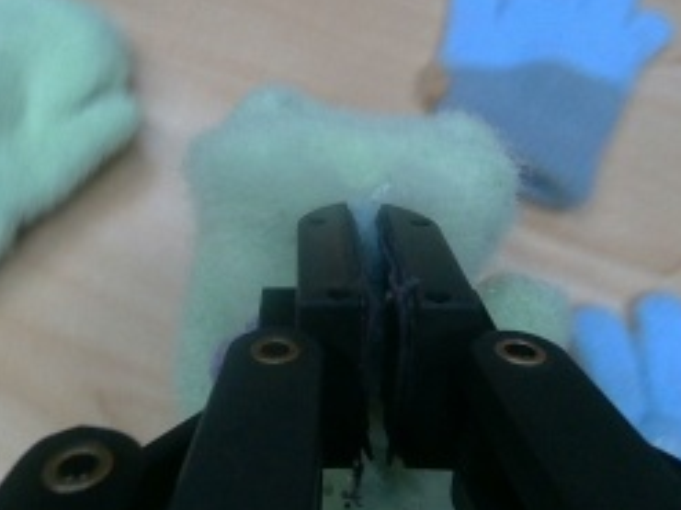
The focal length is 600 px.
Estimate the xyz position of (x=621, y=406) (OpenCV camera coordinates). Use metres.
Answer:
(0.080, 0.043, 0.177)

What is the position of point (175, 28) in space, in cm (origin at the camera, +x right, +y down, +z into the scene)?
(-6.5, -8.9, 22.7)

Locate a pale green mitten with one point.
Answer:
[346, 177]

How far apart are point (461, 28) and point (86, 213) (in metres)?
0.159

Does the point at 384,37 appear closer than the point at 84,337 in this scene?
No

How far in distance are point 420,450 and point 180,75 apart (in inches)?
7.05

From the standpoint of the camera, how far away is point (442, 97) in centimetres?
21.8

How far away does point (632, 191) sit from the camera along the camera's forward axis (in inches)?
8.77

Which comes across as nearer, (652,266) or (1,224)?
(1,224)

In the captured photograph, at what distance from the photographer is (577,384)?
68 millimetres

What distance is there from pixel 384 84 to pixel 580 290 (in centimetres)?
10.2

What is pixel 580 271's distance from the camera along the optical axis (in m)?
0.205

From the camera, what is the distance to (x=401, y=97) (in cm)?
22.7

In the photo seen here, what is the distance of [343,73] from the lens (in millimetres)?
228

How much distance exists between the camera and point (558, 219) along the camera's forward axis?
213 mm

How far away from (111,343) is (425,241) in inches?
4.55

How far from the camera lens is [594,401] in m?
0.065

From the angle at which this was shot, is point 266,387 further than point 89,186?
No
